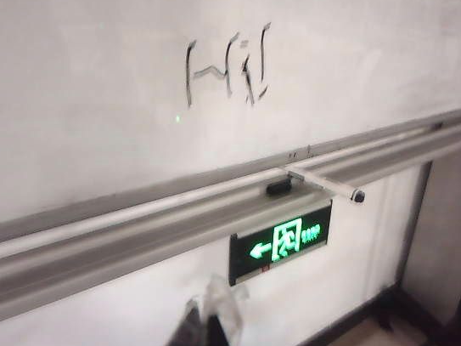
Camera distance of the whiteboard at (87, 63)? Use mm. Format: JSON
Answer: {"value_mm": 328}
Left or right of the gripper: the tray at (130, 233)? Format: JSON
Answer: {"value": "left"}
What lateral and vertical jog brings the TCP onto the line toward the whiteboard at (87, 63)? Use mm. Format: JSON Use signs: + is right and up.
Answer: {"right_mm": -116, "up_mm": 104}
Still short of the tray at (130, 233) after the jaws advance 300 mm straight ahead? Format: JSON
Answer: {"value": false}
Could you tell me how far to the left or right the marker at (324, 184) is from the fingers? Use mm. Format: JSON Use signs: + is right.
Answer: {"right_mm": 119}
